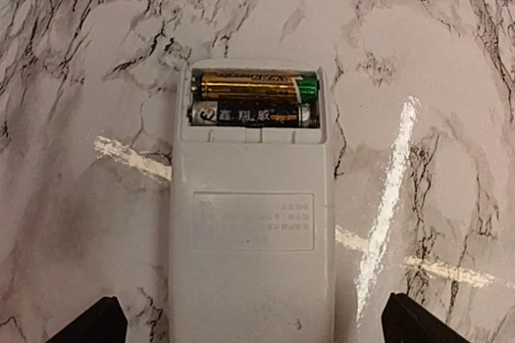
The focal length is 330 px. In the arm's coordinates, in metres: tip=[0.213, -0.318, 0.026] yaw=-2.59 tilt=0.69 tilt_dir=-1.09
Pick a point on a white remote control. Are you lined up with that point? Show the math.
White remote control: at (252, 238)
Spot straight below the gripper: (253, 317)
Gap right in the picture ~ 0.000 m
Gap up in the picture ~ 0.026 m
Picture right, in the arm's axes = (cos(yaw), sin(yaw)) = (cos(-2.59), sin(-2.59)) = (-0.852, -0.524)
Picture up, in the arm's axes = (-sin(yaw), cos(yaw)) = (0.524, -0.852)
Move = gap right * picture right + gap up * picture up = 0.000 * (-0.852, -0.524) + 0.026 * (0.524, -0.852) = (0.014, -0.022) m
Target = tip + move = (0.213, -0.318) + (0.014, -0.022) = (0.227, -0.340) m
Distance to move = sqrt(0.014**2 + (-0.022)**2) = 0.026 m
Lined up (within 0.02 m)? 0.026 >= 0.02, so no
